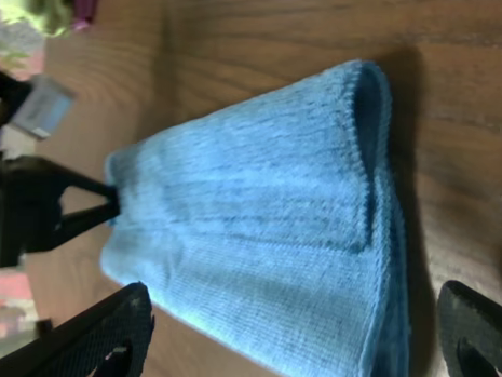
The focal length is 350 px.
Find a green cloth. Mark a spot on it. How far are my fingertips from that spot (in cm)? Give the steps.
Where the fingertips would meet: pixel (288, 309), depth ≈ 9.5 cm
Green cloth: pixel (39, 5), depth ≈ 42.6 cm
Forward = object depth - fingertip depth = 42.6 - 9.5 = 33.1 cm
Right of the fingertips ≈ -30.7 cm
Down from the fingertips ≈ -25.0 cm
Distance = sqrt(forward^2 + right^2 + down^2) = sqrt(33.1^2 + (-30.7)^2 + (-25.0)^2) = 51.6 cm
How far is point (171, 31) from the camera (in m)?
0.276
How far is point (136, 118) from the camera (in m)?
0.325
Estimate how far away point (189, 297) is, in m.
0.209
